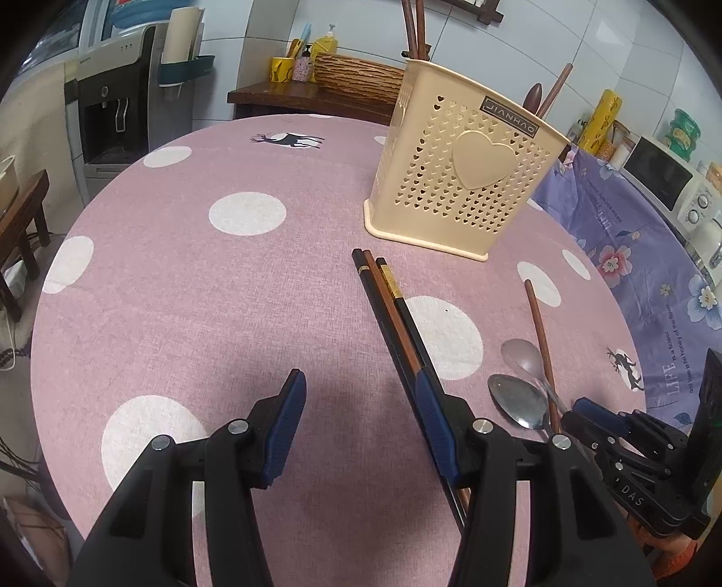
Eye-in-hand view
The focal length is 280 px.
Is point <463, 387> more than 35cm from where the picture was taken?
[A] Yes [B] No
B
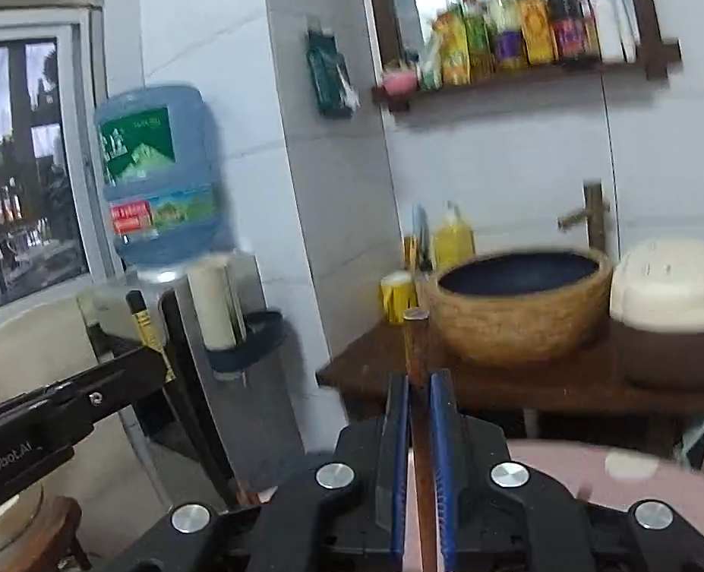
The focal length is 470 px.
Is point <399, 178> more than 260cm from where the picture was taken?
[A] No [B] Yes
A
